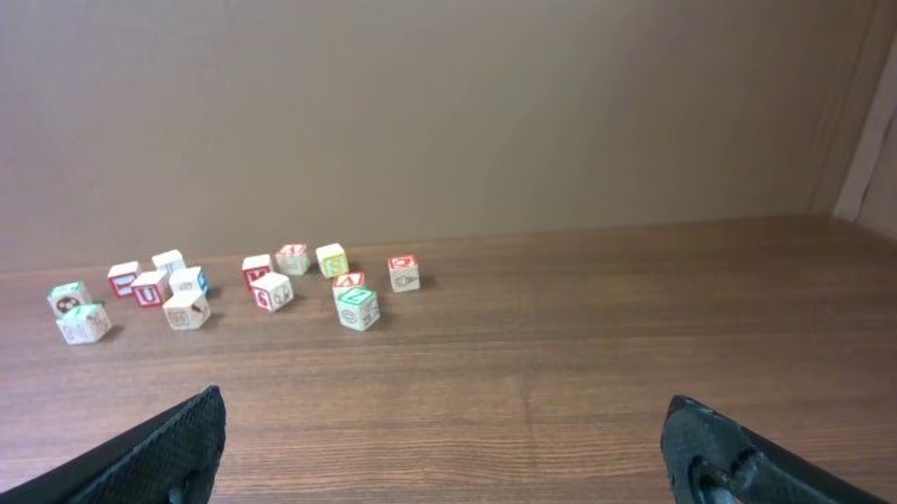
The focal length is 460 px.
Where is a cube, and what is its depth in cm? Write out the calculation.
Position in the image: (185, 308)
Edge pixels: (186, 290), (186, 329)
Apparent size = 329 - 290 = 39 px
Actual size ≈ 4.1 cm
Distance = focal length × actual size / apparent size = 460 × 4.1 / 39 = 48.4 cm
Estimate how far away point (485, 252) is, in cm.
58.4
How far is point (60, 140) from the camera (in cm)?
57.7
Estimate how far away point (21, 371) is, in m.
0.425
